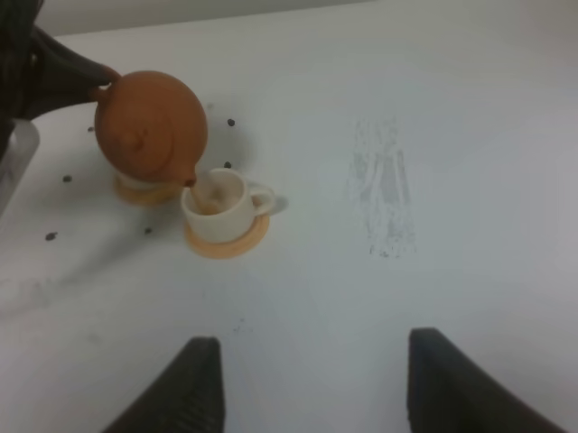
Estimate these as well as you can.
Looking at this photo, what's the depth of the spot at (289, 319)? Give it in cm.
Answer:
Estimated at 40 cm.
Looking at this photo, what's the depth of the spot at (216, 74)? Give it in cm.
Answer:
Estimated at 62 cm.
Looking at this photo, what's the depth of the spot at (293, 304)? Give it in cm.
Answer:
Estimated at 41 cm.
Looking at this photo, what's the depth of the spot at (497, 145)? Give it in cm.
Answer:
Estimated at 49 cm.
